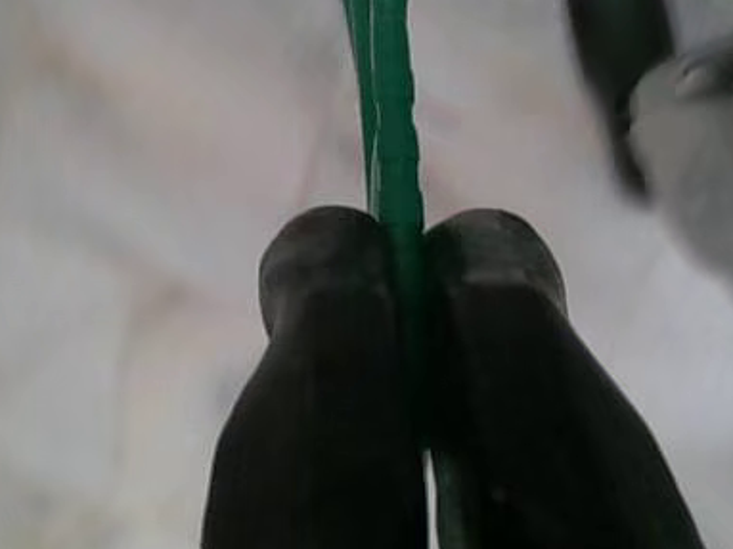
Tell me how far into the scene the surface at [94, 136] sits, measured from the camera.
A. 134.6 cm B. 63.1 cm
B.
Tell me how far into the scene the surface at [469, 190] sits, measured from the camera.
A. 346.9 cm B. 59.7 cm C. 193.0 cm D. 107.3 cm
B.
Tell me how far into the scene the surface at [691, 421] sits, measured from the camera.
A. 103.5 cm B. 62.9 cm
B.
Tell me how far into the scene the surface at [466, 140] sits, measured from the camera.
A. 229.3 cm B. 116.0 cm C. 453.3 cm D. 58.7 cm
D.
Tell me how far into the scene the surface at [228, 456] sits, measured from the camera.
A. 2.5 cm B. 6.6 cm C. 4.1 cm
B.
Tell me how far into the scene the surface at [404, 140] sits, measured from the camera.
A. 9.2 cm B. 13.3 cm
A.
